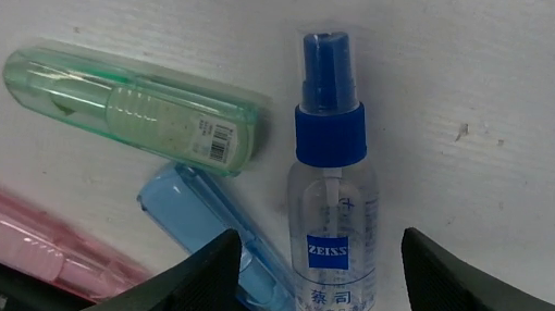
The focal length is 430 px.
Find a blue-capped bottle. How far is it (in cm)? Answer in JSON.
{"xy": [332, 182], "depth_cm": 13.7}
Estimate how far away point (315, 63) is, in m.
0.123
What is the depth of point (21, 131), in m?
0.158
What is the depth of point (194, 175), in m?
0.155
